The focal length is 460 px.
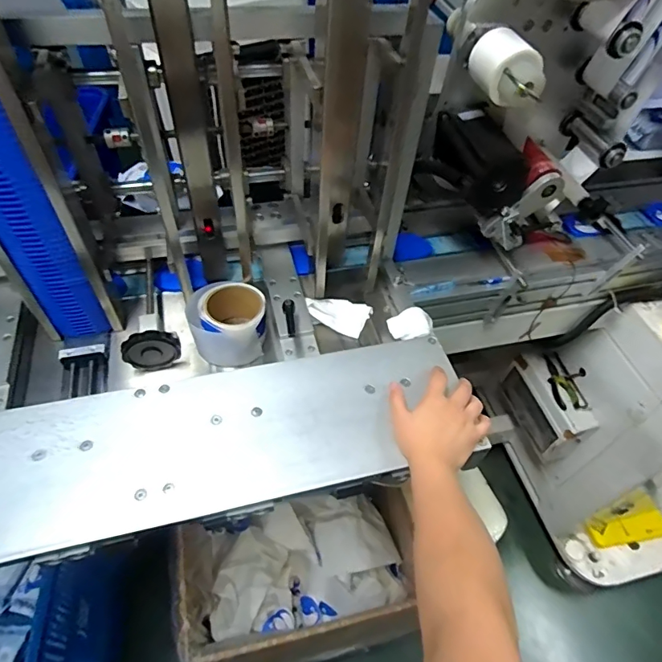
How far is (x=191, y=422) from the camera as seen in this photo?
56.9 cm

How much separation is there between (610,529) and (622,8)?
4.153 feet

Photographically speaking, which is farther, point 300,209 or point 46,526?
point 300,209

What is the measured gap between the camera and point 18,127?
0.46 metres

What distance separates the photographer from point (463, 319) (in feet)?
2.86

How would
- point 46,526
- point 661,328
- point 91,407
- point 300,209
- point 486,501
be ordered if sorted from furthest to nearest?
point 486,501 → point 661,328 → point 300,209 → point 91,407 → point 46,526

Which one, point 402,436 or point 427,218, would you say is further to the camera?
point 427,218

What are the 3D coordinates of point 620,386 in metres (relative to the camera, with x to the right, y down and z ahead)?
(0.633, 0.122, 1.013)

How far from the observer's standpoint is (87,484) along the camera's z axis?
51.2 centimetres

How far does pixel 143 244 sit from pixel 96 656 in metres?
0.94

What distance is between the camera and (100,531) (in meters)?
0.48

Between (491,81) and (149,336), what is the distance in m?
0.56

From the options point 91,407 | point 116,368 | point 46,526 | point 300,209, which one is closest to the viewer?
point 46,526

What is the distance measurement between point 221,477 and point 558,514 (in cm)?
112.7

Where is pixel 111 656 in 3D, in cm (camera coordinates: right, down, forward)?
(-50.0, 74.2, 105.5)

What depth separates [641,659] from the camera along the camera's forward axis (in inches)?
48.63

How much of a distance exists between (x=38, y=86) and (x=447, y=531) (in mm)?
628

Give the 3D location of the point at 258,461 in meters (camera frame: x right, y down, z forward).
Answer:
(-0.085, 0.152, 0.540)

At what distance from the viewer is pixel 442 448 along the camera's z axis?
20.49 inches

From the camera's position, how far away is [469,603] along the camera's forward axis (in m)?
0.33

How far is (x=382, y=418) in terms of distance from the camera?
0.58m

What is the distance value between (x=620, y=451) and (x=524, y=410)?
0.27 metres

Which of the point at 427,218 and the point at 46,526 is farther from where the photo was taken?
the point at 427,218
